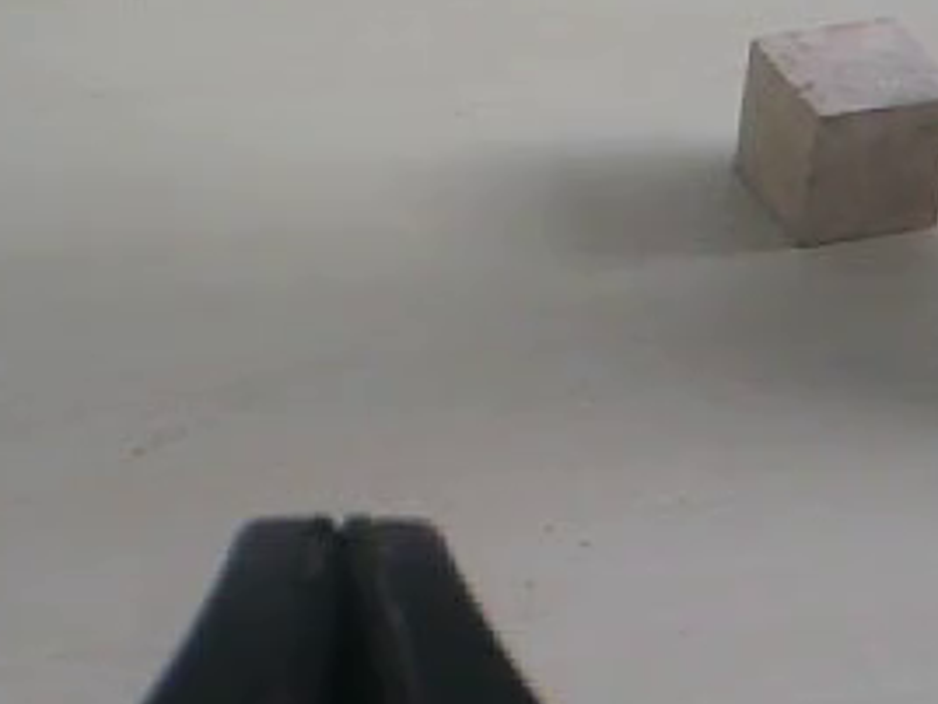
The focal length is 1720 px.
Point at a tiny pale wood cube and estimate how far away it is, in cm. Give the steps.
Pixel: (852, 117)
Edge pixels: (852, 26), (852, 236)
Apparent span = 236 - 26 = 210 px
True span ≈ 5.4 cm
Distance from the camera = focal length × true span / apparent span = 1720 × 5.4 / 210 = 44.2 cm
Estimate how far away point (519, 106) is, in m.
0.490
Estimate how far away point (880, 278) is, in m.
0.425
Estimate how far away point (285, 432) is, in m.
0.383
